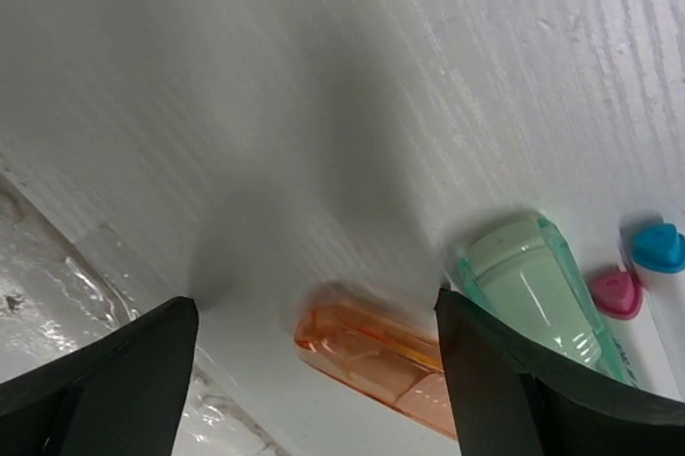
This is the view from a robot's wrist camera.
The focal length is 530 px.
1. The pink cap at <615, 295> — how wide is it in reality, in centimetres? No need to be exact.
1 cm
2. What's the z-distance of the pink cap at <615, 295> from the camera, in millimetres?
140 mm
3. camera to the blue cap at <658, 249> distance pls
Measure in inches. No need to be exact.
5 in
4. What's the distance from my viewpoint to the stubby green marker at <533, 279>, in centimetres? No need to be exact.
13 cm
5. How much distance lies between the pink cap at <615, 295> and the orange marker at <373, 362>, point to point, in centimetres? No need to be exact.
7 cm
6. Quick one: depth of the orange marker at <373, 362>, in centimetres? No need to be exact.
15 cm
